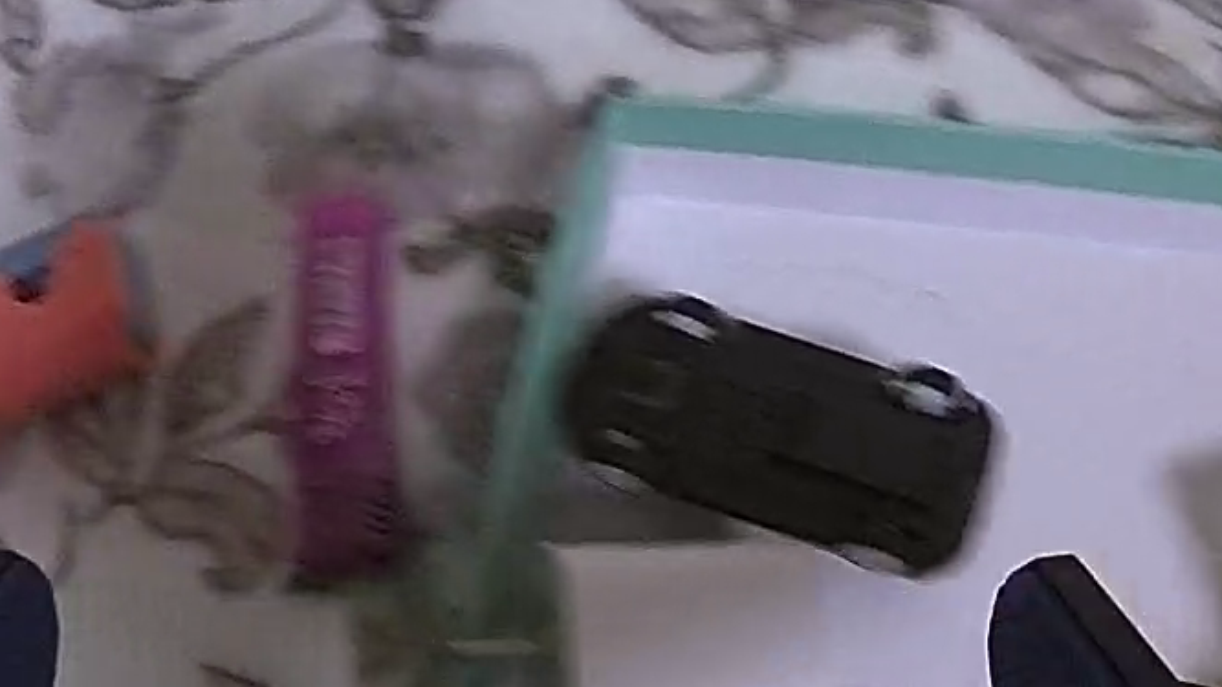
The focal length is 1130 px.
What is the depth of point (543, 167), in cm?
25.1
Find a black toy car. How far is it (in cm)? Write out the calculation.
Pixel: (823, 446)
Edges: (571, 371), (980, 490)
Size in pixels = √((980 − 571)² + (490 − 371)²) = 426 px
Real size ≈ 7.3 cm
Depth = focal length × real size / size in pixels = 1130 × 7.3 / 426 = 19.4 cm
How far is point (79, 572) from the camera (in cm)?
21.1
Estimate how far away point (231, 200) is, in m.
0.258
